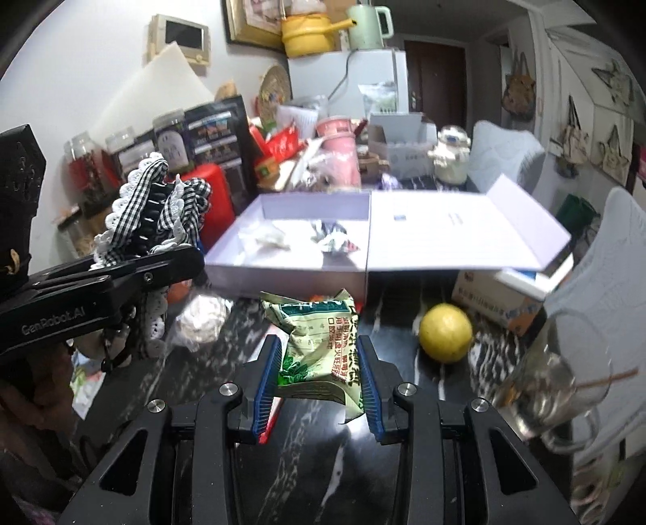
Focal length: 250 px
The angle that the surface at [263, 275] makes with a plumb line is 1°.
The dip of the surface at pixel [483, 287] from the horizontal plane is 89°.
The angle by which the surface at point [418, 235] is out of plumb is 85°.
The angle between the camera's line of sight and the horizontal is 37°.
